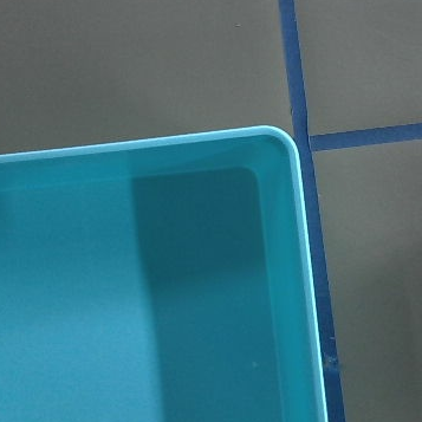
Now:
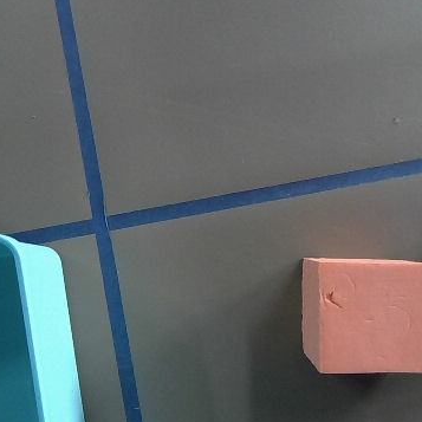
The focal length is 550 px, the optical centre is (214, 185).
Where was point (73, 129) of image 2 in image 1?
[279, 41]
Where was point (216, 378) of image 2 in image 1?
[417, 314]
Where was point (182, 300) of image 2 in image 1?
[385, 230]
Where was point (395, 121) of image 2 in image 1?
out of view
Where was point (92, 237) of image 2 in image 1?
hidden
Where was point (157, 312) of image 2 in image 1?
[358, 241]
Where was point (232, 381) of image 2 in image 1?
out of view
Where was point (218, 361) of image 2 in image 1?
[419, 295]
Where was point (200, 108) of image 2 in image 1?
[415, 26]
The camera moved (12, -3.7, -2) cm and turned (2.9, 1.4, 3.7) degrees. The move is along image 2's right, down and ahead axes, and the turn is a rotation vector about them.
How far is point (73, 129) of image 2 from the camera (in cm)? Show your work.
In image 1: (279, 41)
Lens distortion: small
With the camera's turn undone = (279, 41) rotated by (-2.9, -1.4, -3.7) degrees = (256, 67)
Parallax in x = 256 − 73 = 183 px
Pixels from centre = 256 − 214 = 42 px
Depth = (focal length × move right − pixels from centre × move ahead) / parallax = (550 × 12 − 42 × (-2)) / 183 = (6600 − (-84)) / 183 = 6684 / 183 = 36.5 cm
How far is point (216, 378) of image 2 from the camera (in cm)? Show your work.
In image 1: (417, 314)
Lens distortion: small
With the camera's turn undone = (417, 314) rotated by (-2.9, -1.4, -3.7) degrees = (413, 329)
Parallax in x = 413 − 216 = 197 px
Pixels from centre = 413 − 214 = 199 px
Depth = (focal length × move right − pixels from centre × move ahead) / parallax = (550 × 12 − 199 × (-2)) / 197 = (6600 − (-398)) / 197 = 6998 / 197 = 35.5 cm
